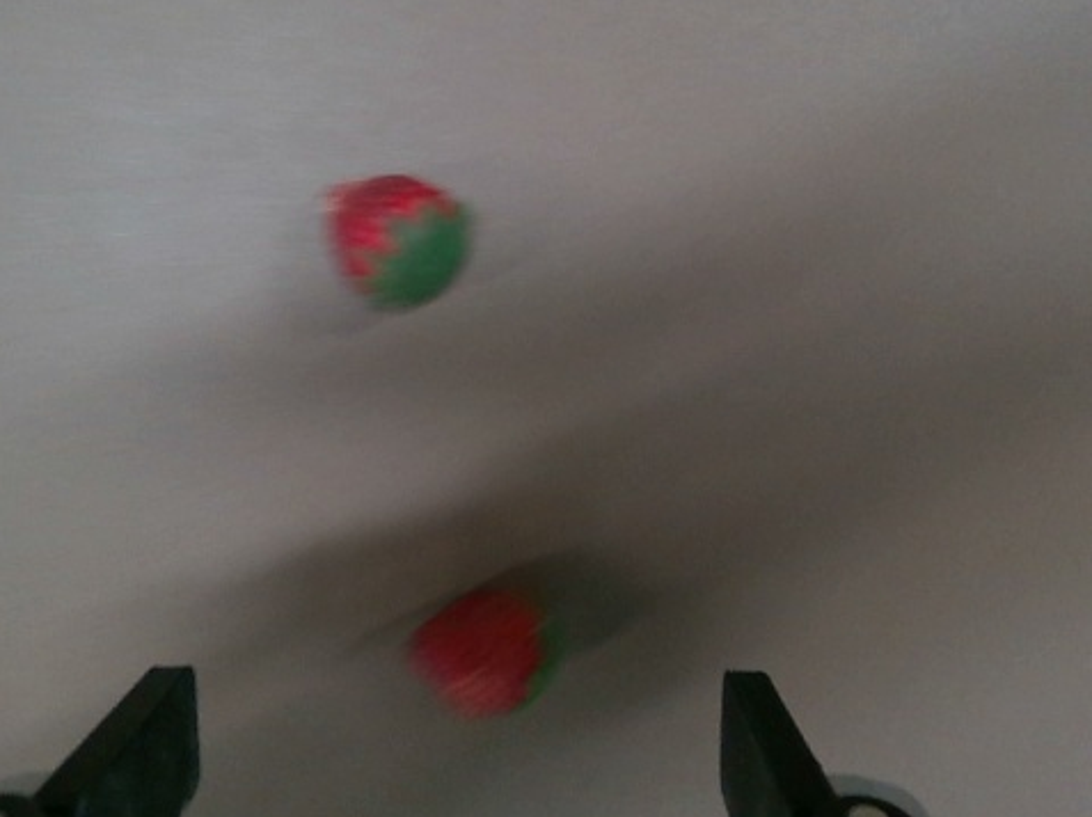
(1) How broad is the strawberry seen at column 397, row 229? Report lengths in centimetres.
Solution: ~3.3 centimetres
